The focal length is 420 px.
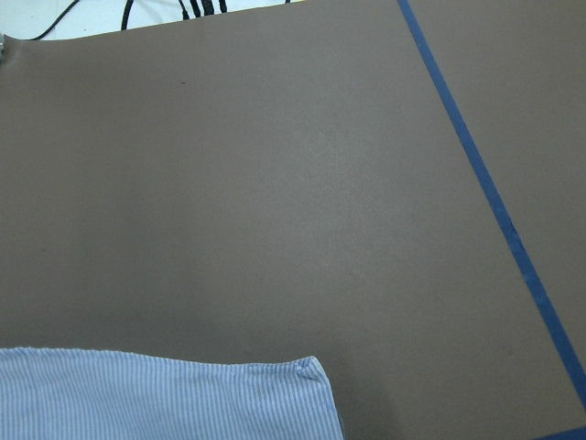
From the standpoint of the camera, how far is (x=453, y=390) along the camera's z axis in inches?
9.90

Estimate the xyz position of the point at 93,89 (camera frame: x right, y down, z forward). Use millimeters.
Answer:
(-174, -112, 367)

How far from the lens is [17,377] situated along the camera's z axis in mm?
259

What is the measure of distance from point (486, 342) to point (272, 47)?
297mm

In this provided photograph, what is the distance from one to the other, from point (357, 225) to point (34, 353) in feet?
0.743

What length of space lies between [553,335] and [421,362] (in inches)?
3.36

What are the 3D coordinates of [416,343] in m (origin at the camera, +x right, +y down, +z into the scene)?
(0.076, 0.078, 0.265)

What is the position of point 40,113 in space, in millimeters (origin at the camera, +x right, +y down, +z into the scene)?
(-214, -89, 357)

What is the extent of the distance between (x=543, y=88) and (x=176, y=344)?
0.351m

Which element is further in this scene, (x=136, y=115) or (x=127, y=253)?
(x=136, y=115)

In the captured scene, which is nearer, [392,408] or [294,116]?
[392,408]

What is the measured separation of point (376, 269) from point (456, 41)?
234mm

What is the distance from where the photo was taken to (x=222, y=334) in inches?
10.67

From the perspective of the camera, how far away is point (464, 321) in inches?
10.62

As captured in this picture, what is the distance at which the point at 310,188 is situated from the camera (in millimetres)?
317

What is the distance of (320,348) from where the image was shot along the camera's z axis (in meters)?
0.265

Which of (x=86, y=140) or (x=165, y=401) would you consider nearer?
(x=165, y=401)

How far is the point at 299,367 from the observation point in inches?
10.08

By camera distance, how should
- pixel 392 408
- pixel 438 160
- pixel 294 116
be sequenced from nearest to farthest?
1. pixel 392 408
2. pixel 438 160
3. pixel 294 116

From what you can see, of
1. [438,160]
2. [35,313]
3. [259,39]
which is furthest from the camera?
[259,39]

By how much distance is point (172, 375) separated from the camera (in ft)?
0.849

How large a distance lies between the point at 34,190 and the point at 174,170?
0.351 feet

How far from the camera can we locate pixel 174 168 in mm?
328
